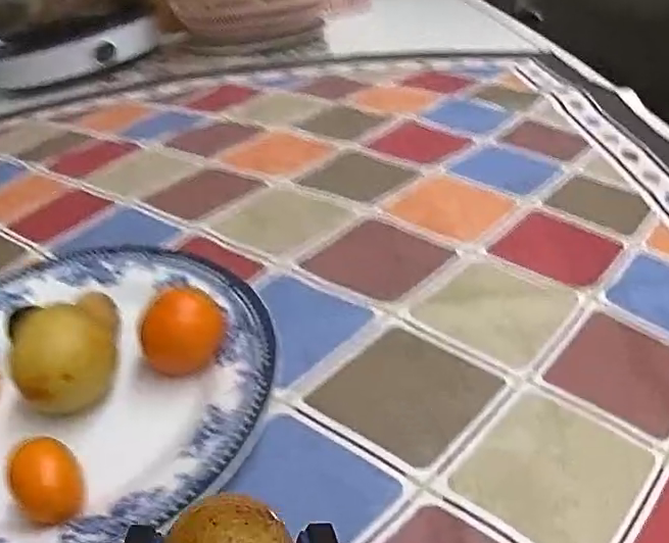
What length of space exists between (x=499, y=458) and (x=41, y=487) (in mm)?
174

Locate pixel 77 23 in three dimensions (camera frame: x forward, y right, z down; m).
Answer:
(0.718, -0.312, -0.330)

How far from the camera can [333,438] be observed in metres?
0.246

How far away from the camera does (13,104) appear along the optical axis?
2.361 ft

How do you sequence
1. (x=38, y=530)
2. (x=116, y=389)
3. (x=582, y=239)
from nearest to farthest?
1. (x=38, y=530)
2. (x=116, y=389)
3. (x=582, y=239)

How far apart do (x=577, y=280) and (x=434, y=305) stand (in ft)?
0.281

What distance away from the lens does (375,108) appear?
555mm

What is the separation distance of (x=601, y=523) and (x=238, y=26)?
2.232ft

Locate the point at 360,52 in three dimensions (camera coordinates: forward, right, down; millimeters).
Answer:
(723, 37, -262)

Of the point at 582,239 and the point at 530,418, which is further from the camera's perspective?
the point at 582,239

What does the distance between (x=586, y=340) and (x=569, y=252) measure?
0.254 feet

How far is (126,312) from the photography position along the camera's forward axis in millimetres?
315

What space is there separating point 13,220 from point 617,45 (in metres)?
0.681

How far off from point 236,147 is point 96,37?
35.5 centimetres

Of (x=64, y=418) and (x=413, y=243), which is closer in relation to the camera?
(x=64, y=418)

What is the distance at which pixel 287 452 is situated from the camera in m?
0.240

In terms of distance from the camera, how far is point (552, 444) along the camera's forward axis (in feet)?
0.779

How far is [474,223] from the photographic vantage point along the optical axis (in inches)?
14.98

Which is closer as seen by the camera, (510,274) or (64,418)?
(64,418)

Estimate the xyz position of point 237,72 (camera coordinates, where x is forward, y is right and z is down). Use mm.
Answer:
(687, -103, -228)

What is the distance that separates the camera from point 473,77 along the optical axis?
0.630 meters

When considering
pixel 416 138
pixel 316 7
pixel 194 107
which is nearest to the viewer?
pixel 416 138

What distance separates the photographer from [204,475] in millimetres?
216
